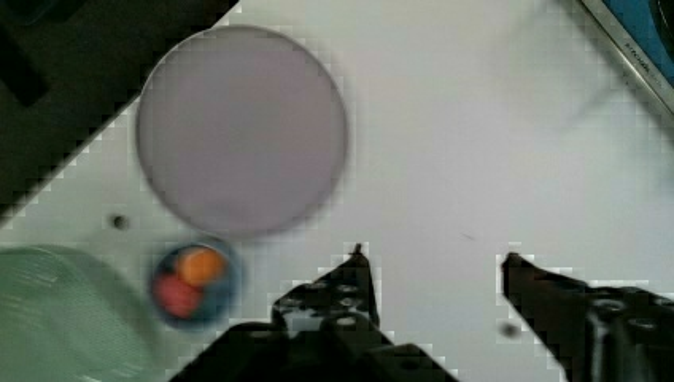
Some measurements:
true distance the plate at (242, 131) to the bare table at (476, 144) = 26.4cm
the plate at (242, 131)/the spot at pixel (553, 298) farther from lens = the plate at (242, 131)
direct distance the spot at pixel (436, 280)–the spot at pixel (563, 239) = 15.4cm
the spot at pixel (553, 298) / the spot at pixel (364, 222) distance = 41.1cm
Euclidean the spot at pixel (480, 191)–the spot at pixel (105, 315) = 43.3cm
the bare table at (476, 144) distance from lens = 56.1cm
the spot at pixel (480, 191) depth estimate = 56.0cm
